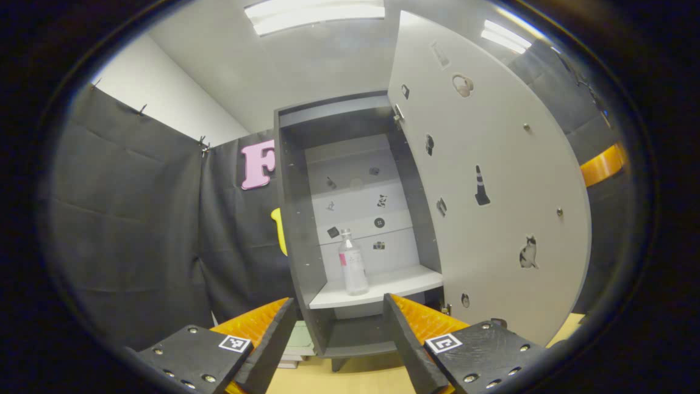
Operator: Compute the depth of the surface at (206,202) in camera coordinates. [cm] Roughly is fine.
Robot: 101 cm
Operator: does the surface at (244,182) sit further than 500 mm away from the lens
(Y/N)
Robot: Y
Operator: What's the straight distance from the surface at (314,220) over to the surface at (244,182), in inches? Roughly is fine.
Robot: 25 in
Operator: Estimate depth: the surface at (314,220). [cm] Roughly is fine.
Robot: 72 cm
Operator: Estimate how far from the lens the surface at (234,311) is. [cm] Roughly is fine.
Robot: 80 cm
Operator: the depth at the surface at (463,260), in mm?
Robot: 302 mm
